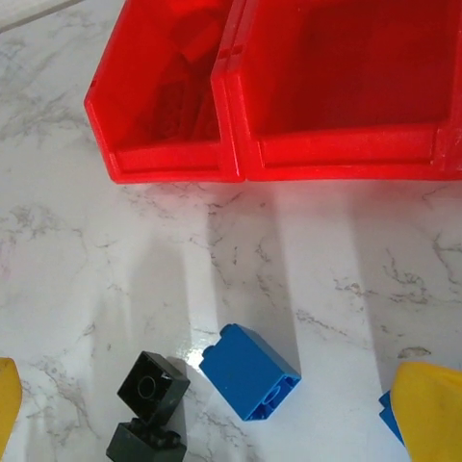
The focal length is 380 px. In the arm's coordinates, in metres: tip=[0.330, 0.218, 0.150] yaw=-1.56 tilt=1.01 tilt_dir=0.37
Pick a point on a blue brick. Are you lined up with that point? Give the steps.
Blue brick: pixel (250, 384)
Spot straight below the gripper: (331, 408)
Offset right in the image: about -0.032 m
Offset up in the image: about 0.010 m
Image right, in the arm's axes = (cos(yaw), sin(yaw)) = (cos(-1.56), sin(-1.56)) = (0.011, -1.000)
Image up, in the arm's axes = (-sin(yaw), cos(yaw)) = (1.000, 0.011)
Move = offset right * image right + offset up * image up = -0.032 * (0.011, -1.000) + 0.010 * (1.000, 0.011) = (0.010, 0.032) m
Target = tip + move = (0.330, 0.218) + (0.010, 0.032) = (0.340, 0.250) m
Length of the move = sqrt(0.010^2 + 0.032^2) = 0.034 m
Lined up (within 0.02 m)? 0.034 >= 0.02, so no
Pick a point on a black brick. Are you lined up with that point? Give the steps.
Black brick: pixel (151, 384)
Spot straight below the gripper: (331, 408)
Offset right in the image: about -0.101 m
Offset up in the image: about 0.015 m
Image right, in the arm's axes = (cos(yaw), sin(yaw)) = (cos(-1.56), sin(-1.56)) = (0.011, -1.000)
Image up, in the arm's axes = (-sin(yaw), cos(yaw)) = (1.000, 0.011)
Move = offset right * image right + offset up * image up = -0.101 * (0.011, -1.000) + 0.015 * (1.000, 0.011) = (0.014, 0.101) m
Target = tip + move = (0.330, 0.218) + (0.014, 0.101) = (0.344, 0.319) m
Length of the move = sqrt(0.014^2 + 0.101^2) = 0.102 m
Lined up (within 0.02 m)? 0.102 >= 0.02, so no
